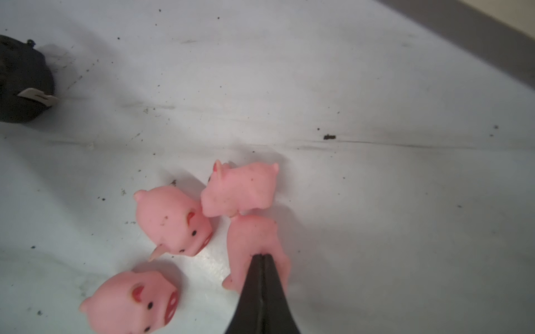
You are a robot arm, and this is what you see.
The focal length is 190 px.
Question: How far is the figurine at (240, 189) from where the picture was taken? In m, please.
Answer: 0.102

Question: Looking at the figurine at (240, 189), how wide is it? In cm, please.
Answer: 2.4

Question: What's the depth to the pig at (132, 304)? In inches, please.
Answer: 4.0

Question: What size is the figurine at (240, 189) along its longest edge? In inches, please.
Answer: 1.5

